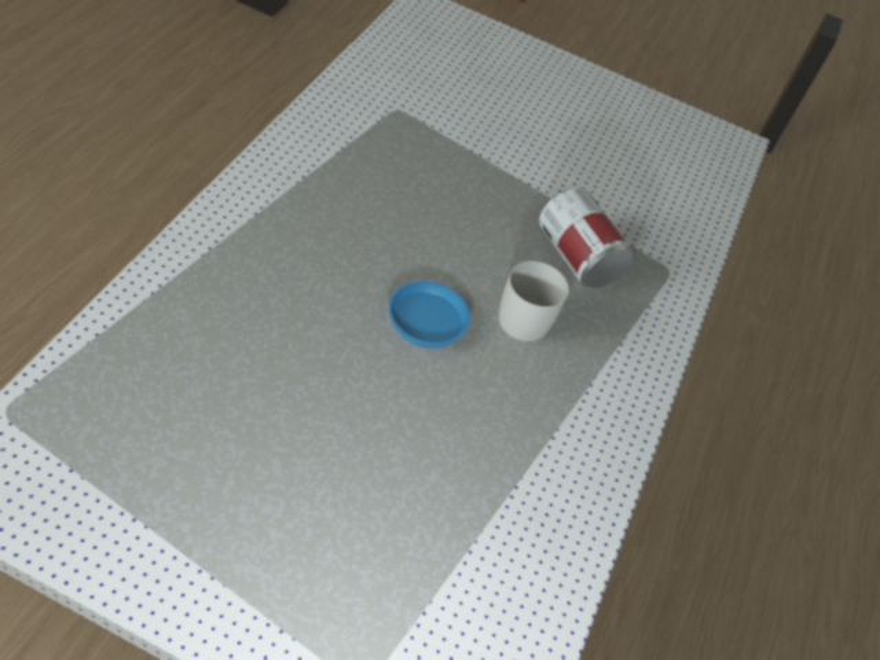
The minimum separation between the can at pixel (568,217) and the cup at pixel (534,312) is 2.0 in.
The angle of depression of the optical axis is 49 degrees.
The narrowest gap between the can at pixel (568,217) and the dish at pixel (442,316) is 5.9 in.
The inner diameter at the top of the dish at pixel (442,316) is 3.5 in.
